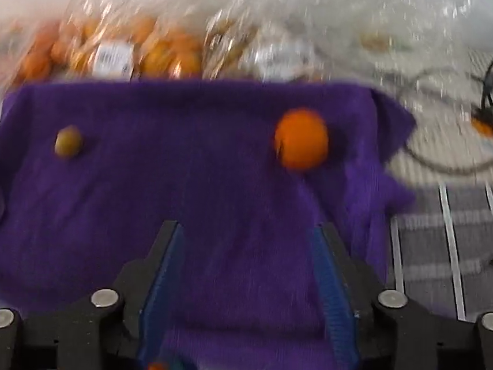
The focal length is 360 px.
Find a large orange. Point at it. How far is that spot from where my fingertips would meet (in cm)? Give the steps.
Where the fingertips would meet: at (249, 237), depth ≈ 12.9 cm
Large orange: at (303, 139), depth ≈ 24.5 cm
Ahead = object depth − fingertip depth = 24.5 − 12.9 = 11.6 cm
Right of the fingertips ≈ 3.8 cm
Down from the fingertips ≈ -3.6 cm
Distance = √(ahead² + right² + down²) = √(11.6² + 3.8² + (-3.6)²) = 12.7 cm
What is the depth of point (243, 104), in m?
0.296
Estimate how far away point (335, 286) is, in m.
0.082
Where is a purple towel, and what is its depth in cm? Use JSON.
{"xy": [49, 228], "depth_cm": 24.3}
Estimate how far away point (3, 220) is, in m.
0.248
